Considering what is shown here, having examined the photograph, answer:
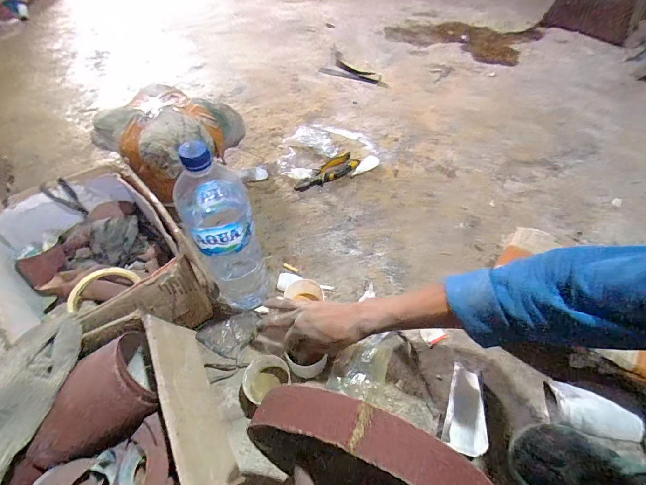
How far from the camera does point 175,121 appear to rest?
0.61 meters

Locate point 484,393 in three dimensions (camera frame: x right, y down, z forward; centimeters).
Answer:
(24.5, 22.8, 49.7)

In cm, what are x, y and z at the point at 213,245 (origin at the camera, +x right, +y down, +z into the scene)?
(-13.9, 0.4, 41.7)

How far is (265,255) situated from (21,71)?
1224 millimetres

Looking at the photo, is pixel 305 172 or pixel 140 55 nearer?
pixel 305 172

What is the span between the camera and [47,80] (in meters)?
1.11

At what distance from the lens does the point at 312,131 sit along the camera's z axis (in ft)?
2.81

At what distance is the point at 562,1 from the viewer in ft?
4.63

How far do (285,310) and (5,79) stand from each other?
132.8 centimetres

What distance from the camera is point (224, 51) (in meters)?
1.15

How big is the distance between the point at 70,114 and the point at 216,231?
948 millimetres

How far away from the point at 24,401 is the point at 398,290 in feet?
1.70

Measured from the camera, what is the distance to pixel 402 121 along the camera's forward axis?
922 mm

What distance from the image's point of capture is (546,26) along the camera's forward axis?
146.0 centimetres

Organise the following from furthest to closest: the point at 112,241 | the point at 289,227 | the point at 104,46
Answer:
the point at 104,46 → the point at 289,227 → the point at 112,241

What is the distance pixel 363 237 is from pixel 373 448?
19.51 inches

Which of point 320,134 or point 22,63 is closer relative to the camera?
point 320,134

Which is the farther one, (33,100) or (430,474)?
(33,100)

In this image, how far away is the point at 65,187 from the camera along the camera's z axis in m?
0.55

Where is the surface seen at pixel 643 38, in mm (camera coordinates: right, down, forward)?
(1404, -891, 1436)

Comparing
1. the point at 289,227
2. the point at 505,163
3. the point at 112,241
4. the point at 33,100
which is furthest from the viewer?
the point at 33,100

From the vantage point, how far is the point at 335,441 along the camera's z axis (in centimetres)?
20.3

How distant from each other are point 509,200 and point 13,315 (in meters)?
0.90
